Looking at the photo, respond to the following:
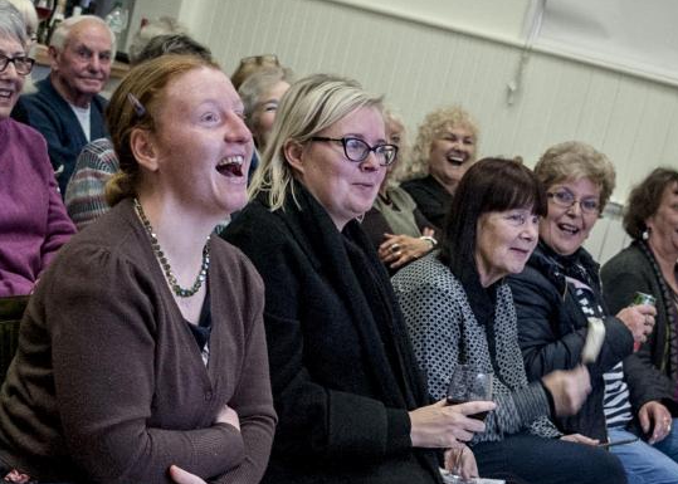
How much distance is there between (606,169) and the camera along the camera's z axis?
152 inches

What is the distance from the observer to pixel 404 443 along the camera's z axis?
250 cm

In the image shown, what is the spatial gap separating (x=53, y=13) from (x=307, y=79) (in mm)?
4009

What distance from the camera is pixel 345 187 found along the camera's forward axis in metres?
2.64

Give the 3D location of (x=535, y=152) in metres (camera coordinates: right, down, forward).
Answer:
(0.91, -0.42, 6.50)

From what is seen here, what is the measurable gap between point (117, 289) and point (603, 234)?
460cm

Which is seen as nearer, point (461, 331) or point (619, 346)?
point (461, 331)

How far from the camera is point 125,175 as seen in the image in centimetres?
222

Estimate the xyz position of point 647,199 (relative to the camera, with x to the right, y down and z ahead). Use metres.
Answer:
(0.96, -0.13, 4.35)

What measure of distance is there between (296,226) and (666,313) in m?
1.90

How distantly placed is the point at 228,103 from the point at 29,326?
502mm

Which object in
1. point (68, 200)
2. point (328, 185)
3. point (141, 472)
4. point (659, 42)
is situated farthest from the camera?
point (659, 42)

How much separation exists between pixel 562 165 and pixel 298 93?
125 cm

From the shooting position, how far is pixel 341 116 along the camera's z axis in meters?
2.65

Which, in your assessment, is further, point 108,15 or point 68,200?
point 108,15

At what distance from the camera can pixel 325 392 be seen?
2451 millimetres

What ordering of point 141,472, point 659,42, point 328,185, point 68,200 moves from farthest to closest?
point 659,42 > point 68,200 > point 328,185 > point 141,472

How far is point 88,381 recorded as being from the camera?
6.19 ft

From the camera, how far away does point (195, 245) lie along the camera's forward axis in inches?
85.2

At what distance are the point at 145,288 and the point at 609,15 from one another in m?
4.79

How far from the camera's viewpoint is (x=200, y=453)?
2028 millimetres

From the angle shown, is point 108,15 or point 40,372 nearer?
point 40,372

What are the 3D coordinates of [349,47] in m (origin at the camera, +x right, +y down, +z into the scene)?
(0.05, -0.98, 6.90)
